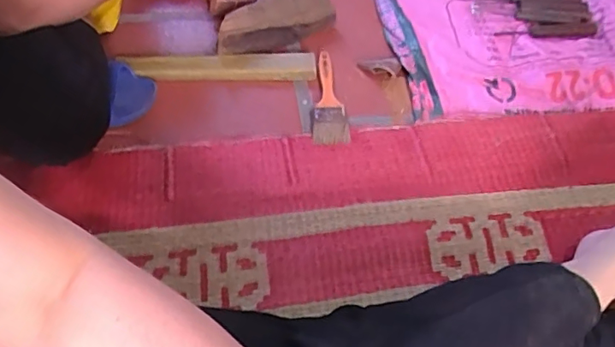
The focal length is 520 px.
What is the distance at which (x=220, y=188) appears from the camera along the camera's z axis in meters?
0.64

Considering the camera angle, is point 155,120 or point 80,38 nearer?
point 80,38

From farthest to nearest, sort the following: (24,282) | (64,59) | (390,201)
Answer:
(390,201) > (64,59) > (24,282)

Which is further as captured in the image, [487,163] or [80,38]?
[487,163]

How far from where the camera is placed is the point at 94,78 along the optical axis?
569mm

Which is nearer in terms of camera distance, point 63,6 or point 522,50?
point 63,6

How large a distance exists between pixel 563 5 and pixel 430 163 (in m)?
0.41

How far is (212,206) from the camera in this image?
2.044ft

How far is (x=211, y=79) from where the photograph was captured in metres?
0.74

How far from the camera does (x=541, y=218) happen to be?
0.63m

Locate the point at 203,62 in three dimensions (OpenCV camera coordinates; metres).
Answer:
(-0.149, -0.158, 0.744)

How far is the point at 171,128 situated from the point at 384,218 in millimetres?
298

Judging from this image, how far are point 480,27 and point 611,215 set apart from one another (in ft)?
1.19

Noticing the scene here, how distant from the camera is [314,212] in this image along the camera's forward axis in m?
0.63

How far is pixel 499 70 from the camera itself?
2.489ft

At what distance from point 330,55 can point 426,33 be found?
168 mm

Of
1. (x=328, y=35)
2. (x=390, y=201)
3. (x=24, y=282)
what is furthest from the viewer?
(x=328, y=35)

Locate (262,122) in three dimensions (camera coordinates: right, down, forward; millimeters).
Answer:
(-61, -69, 701)

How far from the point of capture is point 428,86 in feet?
2.42

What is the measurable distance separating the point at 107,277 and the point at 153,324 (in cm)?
3.9

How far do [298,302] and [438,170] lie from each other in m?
0.25

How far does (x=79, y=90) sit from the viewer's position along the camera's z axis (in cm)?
56.0

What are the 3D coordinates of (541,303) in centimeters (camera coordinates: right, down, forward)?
(20.1, 11.1, 44.4)
